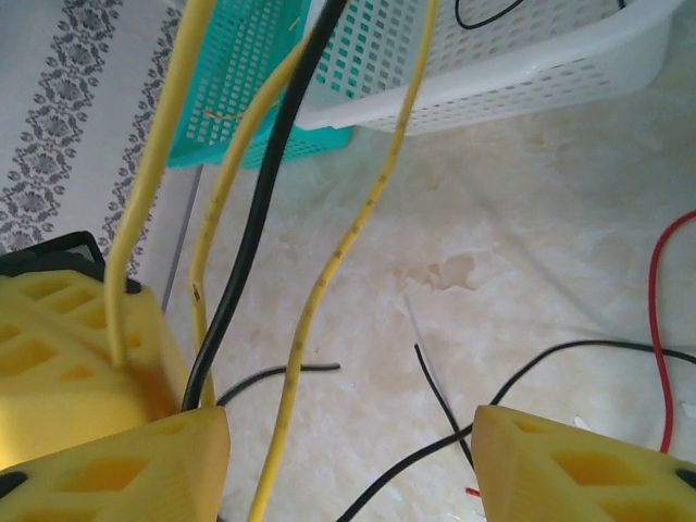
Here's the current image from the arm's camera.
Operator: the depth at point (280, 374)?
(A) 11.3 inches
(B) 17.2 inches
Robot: B
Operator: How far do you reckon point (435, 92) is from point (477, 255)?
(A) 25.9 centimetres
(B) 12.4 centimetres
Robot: B
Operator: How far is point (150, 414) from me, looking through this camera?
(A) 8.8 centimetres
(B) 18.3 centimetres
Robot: A
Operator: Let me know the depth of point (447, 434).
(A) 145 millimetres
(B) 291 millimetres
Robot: B
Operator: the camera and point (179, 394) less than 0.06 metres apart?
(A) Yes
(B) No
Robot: B
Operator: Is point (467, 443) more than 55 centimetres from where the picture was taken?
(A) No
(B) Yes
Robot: A
